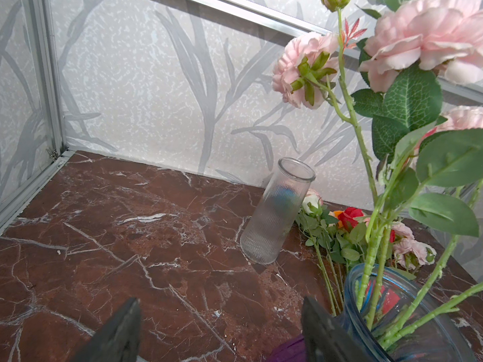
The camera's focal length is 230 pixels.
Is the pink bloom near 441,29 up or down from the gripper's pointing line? up
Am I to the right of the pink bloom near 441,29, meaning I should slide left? no
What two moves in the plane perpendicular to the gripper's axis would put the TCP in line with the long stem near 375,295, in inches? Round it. right by 6; down by 4
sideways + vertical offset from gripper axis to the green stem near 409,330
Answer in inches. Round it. right by 7; down by 5
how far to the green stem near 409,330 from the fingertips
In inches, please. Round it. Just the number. 9
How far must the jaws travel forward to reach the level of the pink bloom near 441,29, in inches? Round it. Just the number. 4
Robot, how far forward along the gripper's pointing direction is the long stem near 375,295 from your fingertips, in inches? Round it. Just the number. 3
